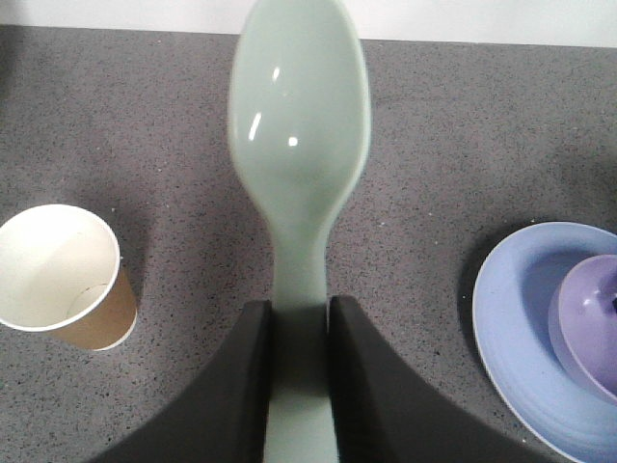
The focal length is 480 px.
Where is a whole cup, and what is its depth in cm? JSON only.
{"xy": [65, 288], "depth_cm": 40.4}
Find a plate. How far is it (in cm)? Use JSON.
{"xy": [523, 270], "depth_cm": 47.1}
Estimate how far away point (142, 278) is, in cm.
45.3
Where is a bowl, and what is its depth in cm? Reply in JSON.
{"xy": [583, 303], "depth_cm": 46.3}
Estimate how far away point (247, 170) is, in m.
0.135
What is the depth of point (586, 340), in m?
0.448
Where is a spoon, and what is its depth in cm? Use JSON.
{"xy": [299, 91], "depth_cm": 16.4}
